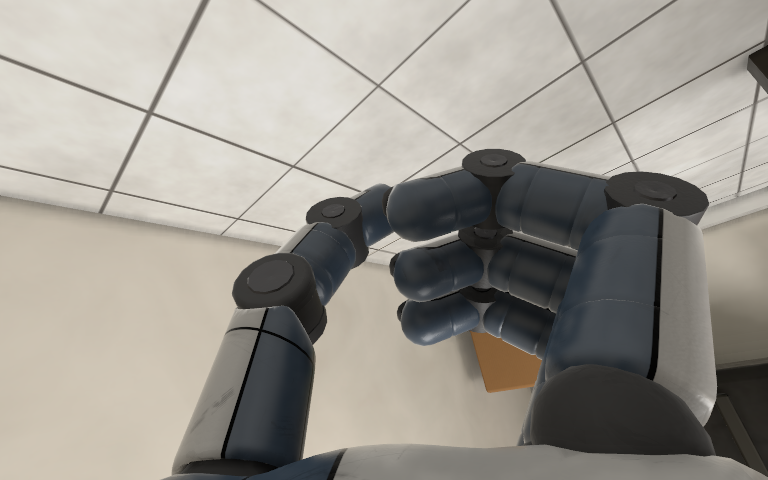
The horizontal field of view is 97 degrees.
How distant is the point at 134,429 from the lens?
2.473 feet

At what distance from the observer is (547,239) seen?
8.2 centimetres

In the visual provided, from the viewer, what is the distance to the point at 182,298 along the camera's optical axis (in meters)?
0.930

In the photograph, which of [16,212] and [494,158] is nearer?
[494,158]

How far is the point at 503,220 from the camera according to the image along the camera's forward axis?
8.5 centimetres

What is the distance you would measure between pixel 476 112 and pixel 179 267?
886 millimetres

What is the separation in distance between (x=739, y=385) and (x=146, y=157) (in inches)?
82.36

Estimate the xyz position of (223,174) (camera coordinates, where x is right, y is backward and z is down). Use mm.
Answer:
(-386, -819, -157)

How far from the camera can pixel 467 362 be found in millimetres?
1796

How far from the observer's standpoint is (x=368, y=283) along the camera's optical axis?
149.0cm

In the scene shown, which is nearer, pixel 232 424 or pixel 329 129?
pixel 232 424

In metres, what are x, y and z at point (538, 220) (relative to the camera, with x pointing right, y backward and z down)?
(0.036, -0.079, -0.005)

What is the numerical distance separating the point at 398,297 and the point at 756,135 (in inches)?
54.74

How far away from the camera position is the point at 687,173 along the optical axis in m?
1.289

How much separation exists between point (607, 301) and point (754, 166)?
1.947 meters

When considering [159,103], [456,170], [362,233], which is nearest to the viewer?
[456,170]

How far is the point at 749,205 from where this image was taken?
160.6cm

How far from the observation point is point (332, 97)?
667 mm

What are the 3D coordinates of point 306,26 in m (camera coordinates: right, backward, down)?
(-0.121, -0.533, -0.334)

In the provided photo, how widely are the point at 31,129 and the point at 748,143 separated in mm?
1951

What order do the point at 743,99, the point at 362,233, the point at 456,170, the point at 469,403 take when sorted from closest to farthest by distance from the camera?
the point at 456,170
the point at 362,233
the point at 743,99
the point at 469,403

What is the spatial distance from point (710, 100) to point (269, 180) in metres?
1.171

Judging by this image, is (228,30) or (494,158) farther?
(228,30)
